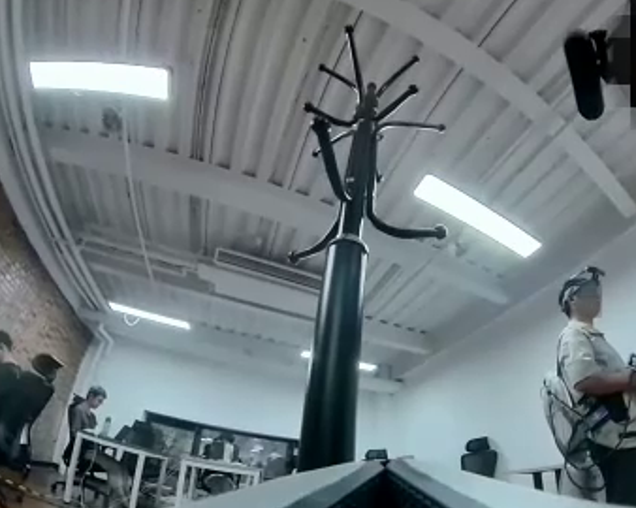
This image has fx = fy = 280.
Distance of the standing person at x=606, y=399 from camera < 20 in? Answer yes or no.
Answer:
no
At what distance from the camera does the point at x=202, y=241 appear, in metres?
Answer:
About 3.510 m.
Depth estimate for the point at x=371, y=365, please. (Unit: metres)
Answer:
4.174 m, roughly.
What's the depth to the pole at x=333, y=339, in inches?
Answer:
It's roughly 10.3 in from the lens.
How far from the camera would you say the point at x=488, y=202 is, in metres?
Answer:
About 2.423 m.
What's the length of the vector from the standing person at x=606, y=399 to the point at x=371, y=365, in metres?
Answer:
My estimate is 3.747 m.
